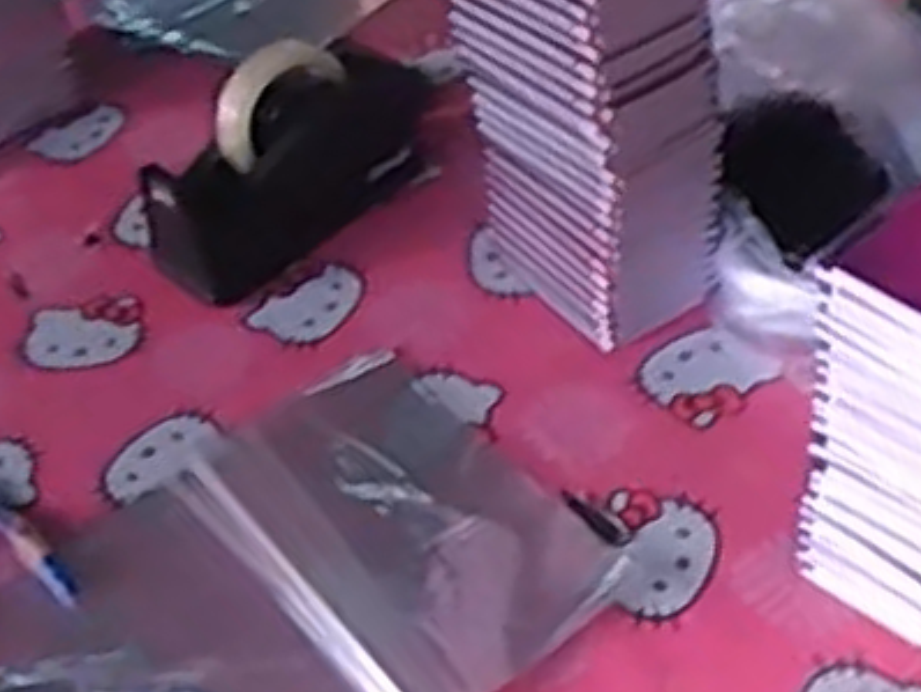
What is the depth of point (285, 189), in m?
0.959
